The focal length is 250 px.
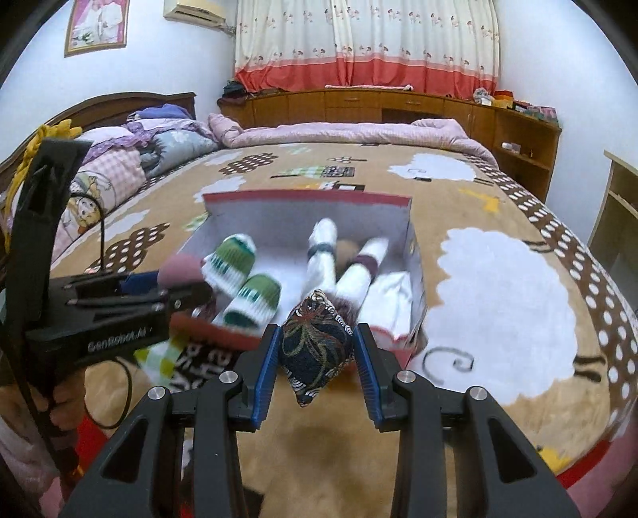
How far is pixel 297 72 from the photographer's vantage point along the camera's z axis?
2.019 metres

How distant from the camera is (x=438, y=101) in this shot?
5.556 feet

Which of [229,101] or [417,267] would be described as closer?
[417,267]

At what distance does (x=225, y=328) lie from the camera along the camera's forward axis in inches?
7.52

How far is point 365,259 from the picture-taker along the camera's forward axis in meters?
0.246

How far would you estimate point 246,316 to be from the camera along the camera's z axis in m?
0.216

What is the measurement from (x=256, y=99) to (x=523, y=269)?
2.665 meters

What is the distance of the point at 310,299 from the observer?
0.409 feet

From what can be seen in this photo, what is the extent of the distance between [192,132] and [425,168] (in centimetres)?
117.3

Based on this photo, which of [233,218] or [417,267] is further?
[233,218]

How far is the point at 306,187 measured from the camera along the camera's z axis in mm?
562

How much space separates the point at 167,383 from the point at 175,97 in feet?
7.483

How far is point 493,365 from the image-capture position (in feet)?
0.591

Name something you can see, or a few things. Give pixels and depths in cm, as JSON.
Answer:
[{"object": "patterned beanbag", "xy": [317, 347], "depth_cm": 11.3}]

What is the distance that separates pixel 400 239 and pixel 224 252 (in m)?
0.203

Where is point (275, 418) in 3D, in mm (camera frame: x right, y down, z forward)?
(-37, 124, 174)

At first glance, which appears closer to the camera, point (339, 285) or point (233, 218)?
point (339, 285)

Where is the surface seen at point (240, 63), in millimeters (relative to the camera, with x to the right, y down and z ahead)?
(-870, -2239, 1891)
